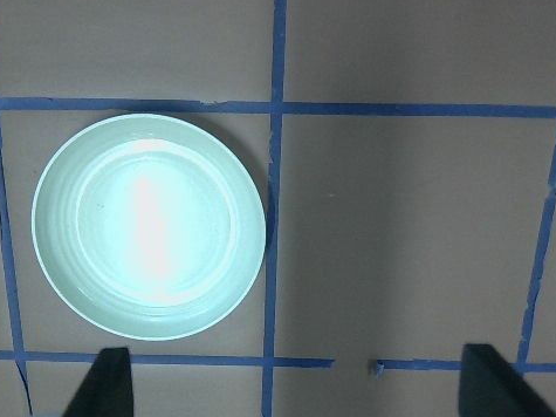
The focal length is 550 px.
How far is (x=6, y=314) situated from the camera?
497 mm

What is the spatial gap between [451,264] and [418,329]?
6.9cm

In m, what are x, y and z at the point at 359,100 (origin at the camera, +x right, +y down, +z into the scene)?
(0.067, -0.089, 0.457)

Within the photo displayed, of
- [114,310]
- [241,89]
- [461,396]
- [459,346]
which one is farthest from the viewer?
[459,346]

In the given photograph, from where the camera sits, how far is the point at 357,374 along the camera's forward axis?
1.707ft

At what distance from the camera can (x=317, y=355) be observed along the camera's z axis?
51.5cm

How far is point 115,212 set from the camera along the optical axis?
1.535 ft

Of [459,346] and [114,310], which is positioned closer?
[114,310]

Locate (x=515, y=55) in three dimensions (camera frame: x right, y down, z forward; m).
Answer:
(0.190, -0.122, 0.452)

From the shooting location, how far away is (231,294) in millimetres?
476

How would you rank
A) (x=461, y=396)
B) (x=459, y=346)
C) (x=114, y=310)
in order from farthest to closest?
1. (x=459, y=346)
2. (x=114, y=310)
3. (x=461, y=396)

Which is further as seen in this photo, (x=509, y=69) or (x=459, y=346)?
(x=459, y=346)

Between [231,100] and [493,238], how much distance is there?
25.8 centimetres

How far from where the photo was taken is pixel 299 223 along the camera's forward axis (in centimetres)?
48.2

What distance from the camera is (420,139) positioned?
0.466 meters

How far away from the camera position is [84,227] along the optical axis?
0.470 m

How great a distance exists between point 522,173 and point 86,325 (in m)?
0.412

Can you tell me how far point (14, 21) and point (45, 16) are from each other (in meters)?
0.025

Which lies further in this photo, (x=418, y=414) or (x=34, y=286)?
(x=418, y=414)

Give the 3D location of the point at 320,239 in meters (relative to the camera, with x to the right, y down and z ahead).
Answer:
(0.037, 0.028, 0.486)

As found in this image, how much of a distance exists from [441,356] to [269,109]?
0.281 metres

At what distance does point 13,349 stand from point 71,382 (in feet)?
0.208

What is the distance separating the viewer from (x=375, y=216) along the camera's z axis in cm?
48.1
